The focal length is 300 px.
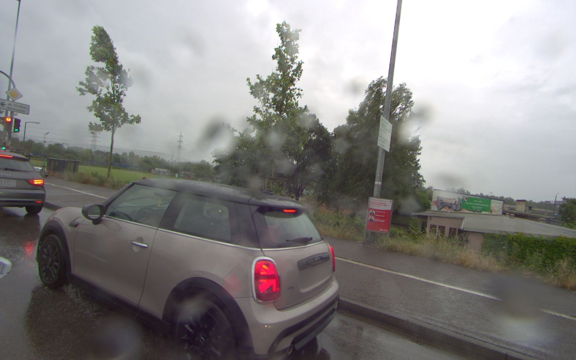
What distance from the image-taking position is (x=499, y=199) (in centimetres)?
4691

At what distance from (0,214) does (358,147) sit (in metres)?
29.8

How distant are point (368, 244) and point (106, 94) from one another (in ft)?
56.3

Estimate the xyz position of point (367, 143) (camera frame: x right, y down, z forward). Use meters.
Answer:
(8.40, -4.67, 31.97)

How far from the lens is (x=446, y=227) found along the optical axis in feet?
113

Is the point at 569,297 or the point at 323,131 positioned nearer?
the point at 569,297

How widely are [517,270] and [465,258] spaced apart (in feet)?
3.49

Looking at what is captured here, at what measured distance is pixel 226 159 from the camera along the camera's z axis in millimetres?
43143

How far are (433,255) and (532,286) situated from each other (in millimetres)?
1949

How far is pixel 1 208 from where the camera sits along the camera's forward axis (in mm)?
6383

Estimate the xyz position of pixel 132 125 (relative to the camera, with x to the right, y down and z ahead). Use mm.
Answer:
(-8953, -3431, 16873)

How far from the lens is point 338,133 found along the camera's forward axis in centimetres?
3918

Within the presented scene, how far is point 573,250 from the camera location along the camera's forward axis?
14384 mm

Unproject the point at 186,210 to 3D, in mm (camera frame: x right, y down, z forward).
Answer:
(-1511, 313, 4346)

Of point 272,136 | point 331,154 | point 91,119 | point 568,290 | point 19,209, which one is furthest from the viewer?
point 331,154

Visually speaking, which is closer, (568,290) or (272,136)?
(568,290)

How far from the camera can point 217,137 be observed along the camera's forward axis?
144ft

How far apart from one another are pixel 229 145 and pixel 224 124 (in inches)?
121

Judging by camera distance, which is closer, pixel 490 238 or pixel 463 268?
pixel 463 268

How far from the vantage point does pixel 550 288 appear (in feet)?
19.2

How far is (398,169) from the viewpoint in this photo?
33.6 metres

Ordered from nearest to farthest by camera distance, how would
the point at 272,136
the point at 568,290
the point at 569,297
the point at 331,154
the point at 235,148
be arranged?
the point at 569,297
the point at 568,290
the point at 272,136
the point at 331,154
the point at 235,148

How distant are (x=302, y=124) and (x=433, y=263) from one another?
5962 mm
